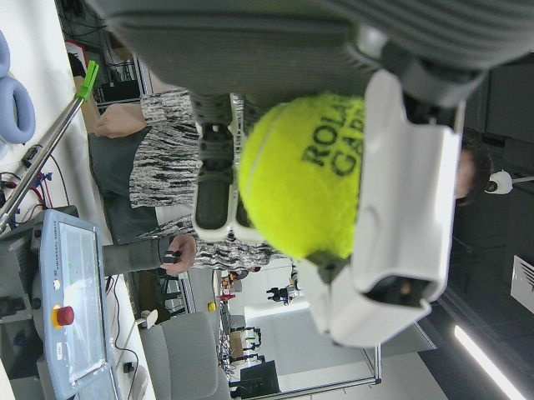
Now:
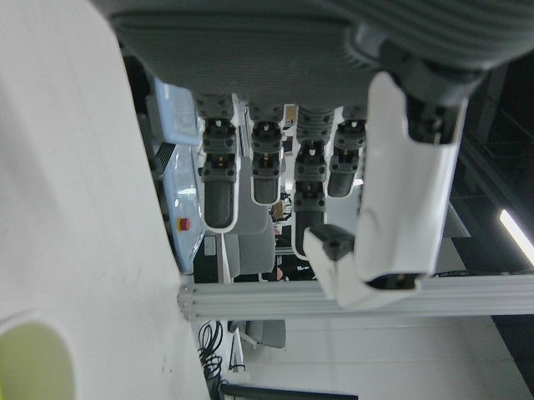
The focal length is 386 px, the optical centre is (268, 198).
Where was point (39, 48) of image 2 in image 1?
out of view
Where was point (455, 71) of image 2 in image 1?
on the gripper
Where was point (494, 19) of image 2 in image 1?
on the gripper
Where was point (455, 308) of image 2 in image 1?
out of view
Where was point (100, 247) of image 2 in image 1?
out of view
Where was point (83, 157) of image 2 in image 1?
out of view
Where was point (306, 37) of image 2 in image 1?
on the gripper
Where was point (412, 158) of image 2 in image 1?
moved
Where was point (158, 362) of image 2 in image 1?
out of view
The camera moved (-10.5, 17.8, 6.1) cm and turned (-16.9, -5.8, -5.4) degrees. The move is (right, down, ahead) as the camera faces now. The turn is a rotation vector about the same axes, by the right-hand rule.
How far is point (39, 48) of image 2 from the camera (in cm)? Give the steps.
Match in image 1: out of view, so can't triangulate
Depth by eye ≈ 33.1 cm
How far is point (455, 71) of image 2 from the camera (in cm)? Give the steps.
Match in image 1: it moves with the camera, so can't triangulate
Depth by eye ≈ 6.5 cm
